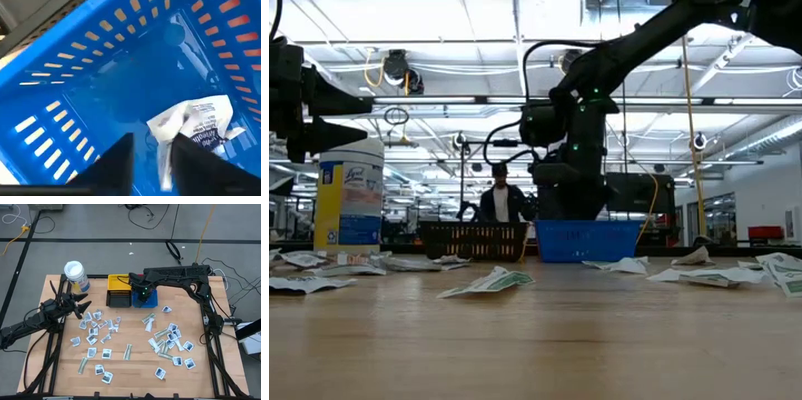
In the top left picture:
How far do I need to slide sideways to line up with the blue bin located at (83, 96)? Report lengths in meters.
Best guess: 0.042 m left.
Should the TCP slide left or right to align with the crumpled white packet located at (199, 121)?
Right!
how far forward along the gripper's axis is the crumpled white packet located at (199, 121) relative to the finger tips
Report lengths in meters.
0.017 m more.
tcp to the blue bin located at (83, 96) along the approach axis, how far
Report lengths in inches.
Estimated 1.3 in.
